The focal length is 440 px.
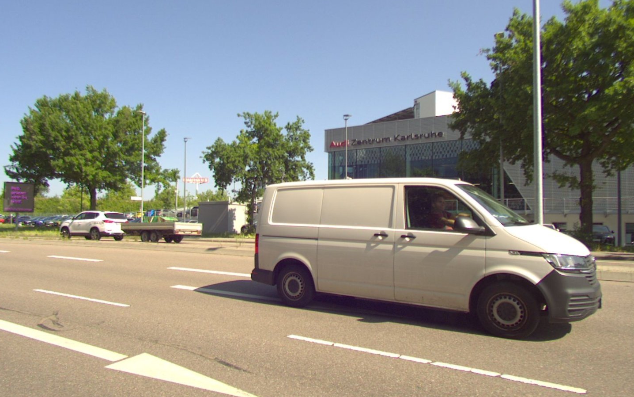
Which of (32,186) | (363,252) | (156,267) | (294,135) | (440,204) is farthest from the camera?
(32,186)

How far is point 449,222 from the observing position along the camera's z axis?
5.91m

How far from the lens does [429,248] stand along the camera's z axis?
18.6 ft

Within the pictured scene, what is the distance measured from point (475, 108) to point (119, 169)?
118ft

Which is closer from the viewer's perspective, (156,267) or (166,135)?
(156,267)

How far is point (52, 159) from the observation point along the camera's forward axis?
36.9 metres

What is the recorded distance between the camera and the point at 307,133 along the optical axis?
106ft

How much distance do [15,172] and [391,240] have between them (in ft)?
155

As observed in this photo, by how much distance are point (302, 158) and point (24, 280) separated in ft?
72.7

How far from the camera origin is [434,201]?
24.2ft

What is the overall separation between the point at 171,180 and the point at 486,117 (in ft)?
104

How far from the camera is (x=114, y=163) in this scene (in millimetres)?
46439

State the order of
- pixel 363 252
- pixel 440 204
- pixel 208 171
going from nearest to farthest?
pixel 363 252 < pixel 440 204 < pixel 208 171

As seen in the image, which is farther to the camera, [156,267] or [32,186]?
[32,186]

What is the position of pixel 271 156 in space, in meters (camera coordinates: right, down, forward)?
(-2.98, -2.67, 28.82)

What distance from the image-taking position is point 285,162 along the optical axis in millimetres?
30421

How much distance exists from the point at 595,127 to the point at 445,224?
1498 cm

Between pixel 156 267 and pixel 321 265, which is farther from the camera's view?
pixel 156 267

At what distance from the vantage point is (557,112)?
2002 cm

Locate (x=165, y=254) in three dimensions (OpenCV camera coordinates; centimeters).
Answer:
(-525, 190, 1492)

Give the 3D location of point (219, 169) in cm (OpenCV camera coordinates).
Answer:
(-672, -191, 3009)

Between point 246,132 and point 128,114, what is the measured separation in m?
19.3

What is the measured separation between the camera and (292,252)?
6706mm
